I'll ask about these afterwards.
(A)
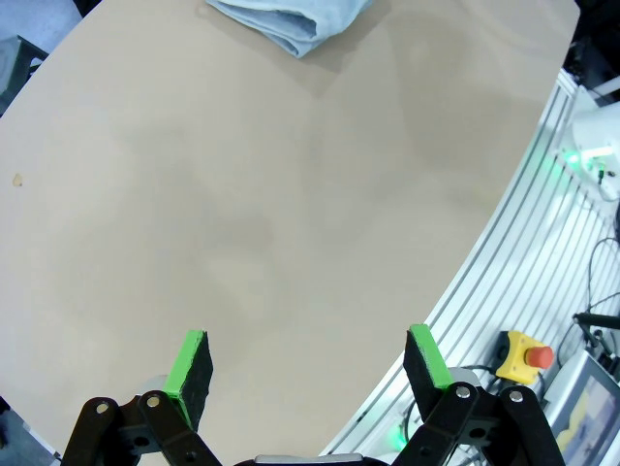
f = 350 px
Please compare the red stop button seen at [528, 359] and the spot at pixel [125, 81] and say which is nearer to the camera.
spot at pixel [125, 81]
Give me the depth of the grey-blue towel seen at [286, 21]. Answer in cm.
37.4
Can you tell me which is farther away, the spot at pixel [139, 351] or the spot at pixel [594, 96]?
spot at pixel [594, 96]
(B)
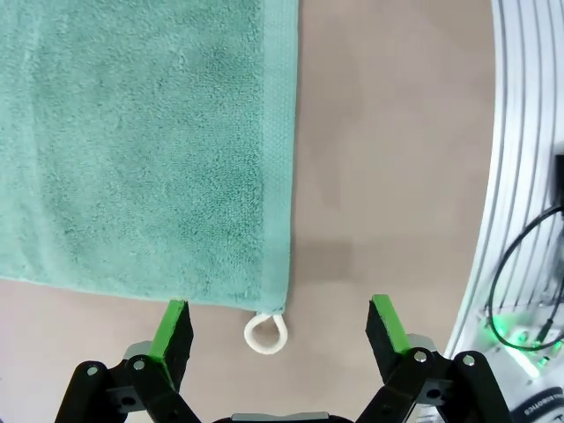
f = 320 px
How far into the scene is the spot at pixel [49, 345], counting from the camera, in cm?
21.8
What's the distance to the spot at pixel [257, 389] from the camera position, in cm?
21.9
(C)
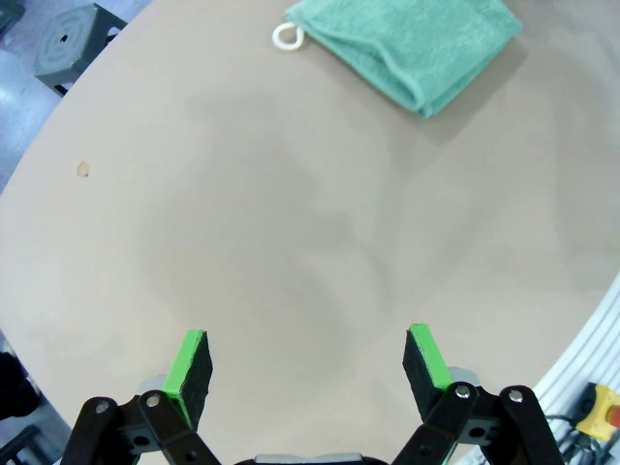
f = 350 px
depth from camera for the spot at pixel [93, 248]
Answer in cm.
31.4
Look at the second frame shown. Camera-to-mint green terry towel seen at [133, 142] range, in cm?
16.4
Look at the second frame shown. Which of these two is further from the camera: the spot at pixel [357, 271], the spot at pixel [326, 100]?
spot at pixel [357, 271]
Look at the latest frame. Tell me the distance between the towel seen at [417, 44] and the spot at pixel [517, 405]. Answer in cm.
31.2
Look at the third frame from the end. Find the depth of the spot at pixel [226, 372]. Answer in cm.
34.9
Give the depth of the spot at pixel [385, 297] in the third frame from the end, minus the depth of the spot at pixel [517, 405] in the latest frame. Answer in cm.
29.2
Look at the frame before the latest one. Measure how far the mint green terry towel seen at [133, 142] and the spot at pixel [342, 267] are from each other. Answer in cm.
14.1
